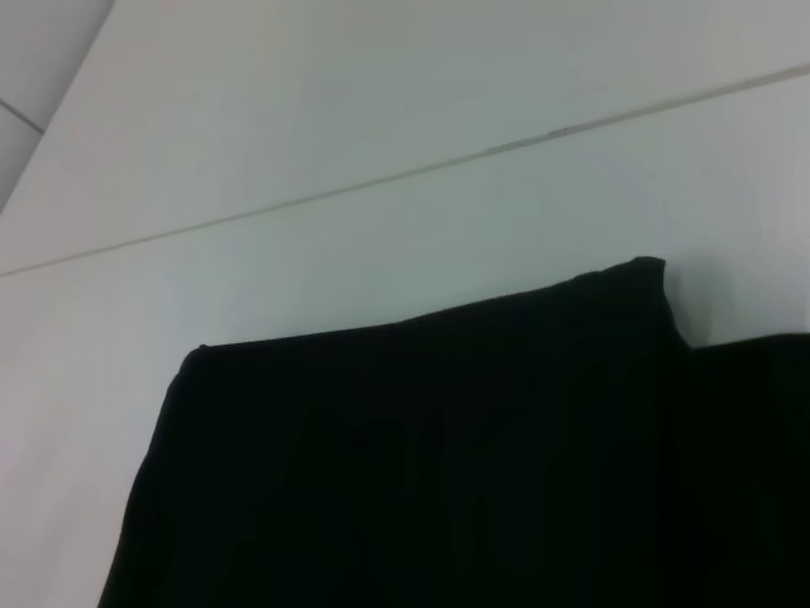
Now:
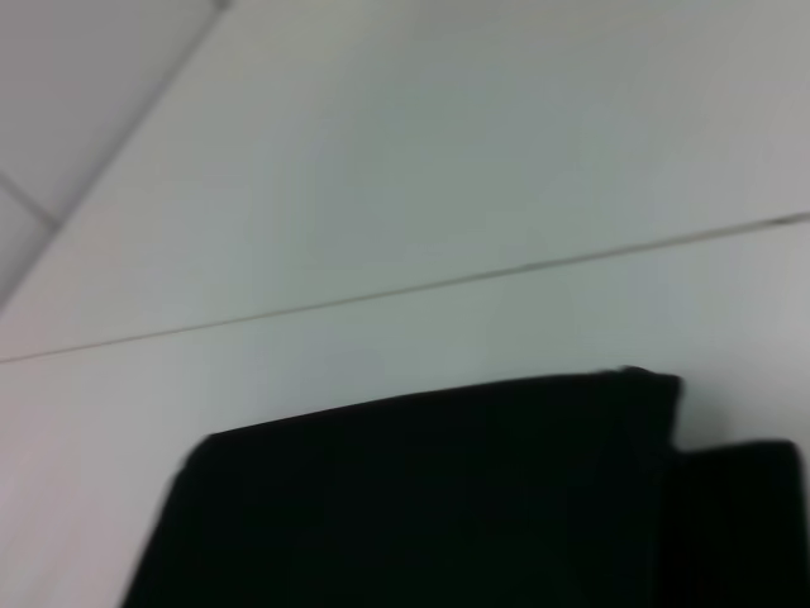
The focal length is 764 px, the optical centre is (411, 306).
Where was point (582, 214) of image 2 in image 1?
[600, 71]
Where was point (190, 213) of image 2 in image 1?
[170, 104]
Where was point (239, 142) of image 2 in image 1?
[214, 22]
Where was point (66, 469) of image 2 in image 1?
[76, 380]
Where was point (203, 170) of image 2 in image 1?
[178, 56]
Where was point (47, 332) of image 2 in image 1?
[38, 242]
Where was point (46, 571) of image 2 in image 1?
[69, 484]
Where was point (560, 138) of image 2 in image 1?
out of view
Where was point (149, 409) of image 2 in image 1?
[154, 315]
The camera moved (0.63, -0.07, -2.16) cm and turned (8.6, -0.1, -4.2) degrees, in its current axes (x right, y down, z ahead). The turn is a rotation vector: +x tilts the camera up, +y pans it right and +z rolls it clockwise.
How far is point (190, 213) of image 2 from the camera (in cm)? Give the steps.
Same point in image 1: (170, 104)
Lens distortion: small
With the camera's turn undone = (170, 104) rotated by (-8.6, 0.1, 4.2) degrees = (189, 206)
Parallax in y = 206 - 213 = -7 px, too small to triangulate
Depth ~ 66.0 cm
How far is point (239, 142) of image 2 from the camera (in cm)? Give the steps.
Same point in image 1: (214, 22)
Lens distortion: small
With the camera's turn undone = (214, 22) rotated by (-8.6, 0.1, 4.2) degrees = (240, 134)
Parallax in y = 134 - 142 = -8 px, too small to triangulate
Depth ~ 70.7 cm
